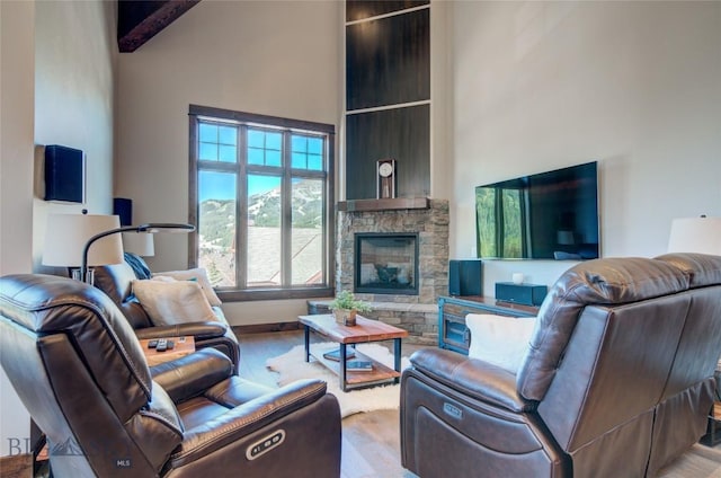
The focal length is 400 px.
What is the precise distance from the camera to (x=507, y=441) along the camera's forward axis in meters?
1.45

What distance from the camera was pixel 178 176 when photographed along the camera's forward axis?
487 cm

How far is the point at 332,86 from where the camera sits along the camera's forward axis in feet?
18.7

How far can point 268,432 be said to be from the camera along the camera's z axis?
4.25ft

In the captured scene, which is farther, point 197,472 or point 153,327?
point 153,327

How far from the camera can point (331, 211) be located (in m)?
5.73

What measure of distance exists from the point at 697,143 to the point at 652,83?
58cm

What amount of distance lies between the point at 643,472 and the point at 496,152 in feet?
11.0

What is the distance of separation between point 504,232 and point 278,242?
2.99m

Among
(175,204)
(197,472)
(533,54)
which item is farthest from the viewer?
(175,204)

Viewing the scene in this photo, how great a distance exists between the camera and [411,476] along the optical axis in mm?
2012

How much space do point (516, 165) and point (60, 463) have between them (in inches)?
163

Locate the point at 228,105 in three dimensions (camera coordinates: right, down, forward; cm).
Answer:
(-171, -173, 512)

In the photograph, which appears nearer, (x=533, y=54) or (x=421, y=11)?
(x=533, y=54)

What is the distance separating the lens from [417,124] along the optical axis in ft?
16.6

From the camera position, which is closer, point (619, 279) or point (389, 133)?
point (619, 279)

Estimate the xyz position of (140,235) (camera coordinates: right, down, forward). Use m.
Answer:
(-2.27, -0.04, 4.07)

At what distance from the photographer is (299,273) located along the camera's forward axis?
5.59m

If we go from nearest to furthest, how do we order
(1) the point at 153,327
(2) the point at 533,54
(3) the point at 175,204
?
(1) the point at 153,327
(2) the point at 533,54
(3) the point at 175,204

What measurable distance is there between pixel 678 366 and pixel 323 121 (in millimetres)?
4948

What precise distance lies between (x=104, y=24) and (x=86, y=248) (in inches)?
113

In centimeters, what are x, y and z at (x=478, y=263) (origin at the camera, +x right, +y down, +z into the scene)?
(135, 28, 454)

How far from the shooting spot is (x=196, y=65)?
16.2 ft
